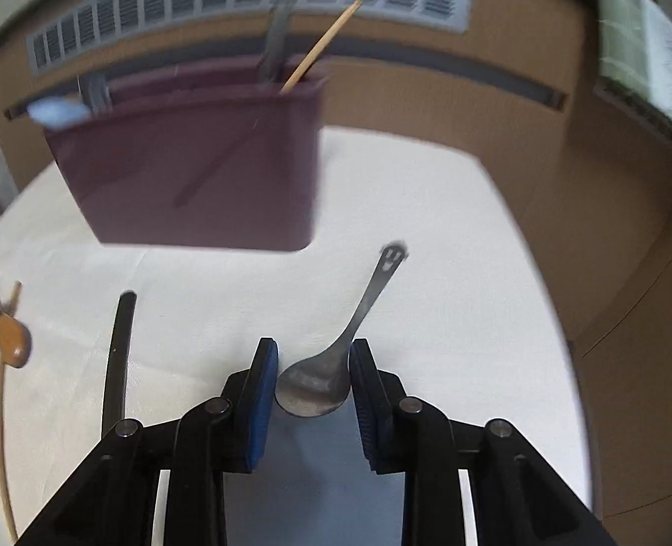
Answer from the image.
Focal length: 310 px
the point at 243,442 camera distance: 6.9 cm.
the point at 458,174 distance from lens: 28.1 cm.
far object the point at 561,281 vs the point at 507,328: The point at 561,281.
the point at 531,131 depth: 29.3 cm.
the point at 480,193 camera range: 26.1 cm.
